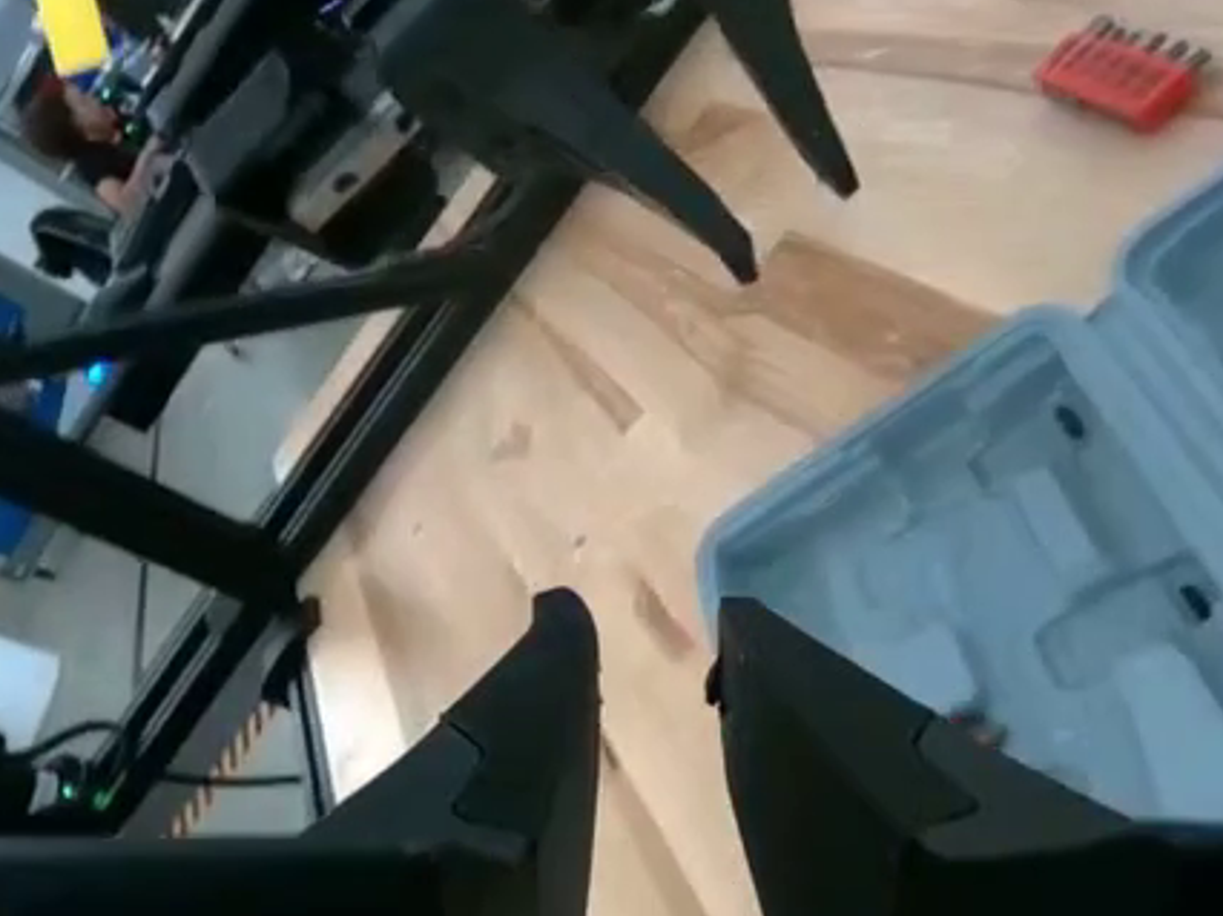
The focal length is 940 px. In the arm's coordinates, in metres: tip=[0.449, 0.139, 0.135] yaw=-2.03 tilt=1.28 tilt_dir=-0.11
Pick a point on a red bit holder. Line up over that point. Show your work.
Red bit holder: at (1121, 70)
Where the gripper would land: (1148, 901)
Error right in the picture: about 0.082 m, after correcting for the viewing angle (in raw pixels, the point is left of the landing spot)
Error up in the picture: about 0.213 m
Picture right, in the arm's axes = (cos(yaw), sin(yaw)) = (cos(-2.03), sin(-2.03)) = (-0.443, -0.896)
Picture up, in the arm's axes = (-sin(yaw), cos(yaw)) = (0.896, -0.443)
Move = error right * picture right + error up * picture up = 0.082 * (-0.443, -0.896) + 0.213 * (0.896, -0.443) = (0.155, -0.168) m
Target = tip + move = (0.449, 0.139) + (0.155, -0.168) = (0.604, -0.029) m
Distance to move = sqrt(0.155^2 + (-0.168)^2) = 0.229 m
Lined up to begin with (within 0.02 m)? 0.229 >= 0.02, so no
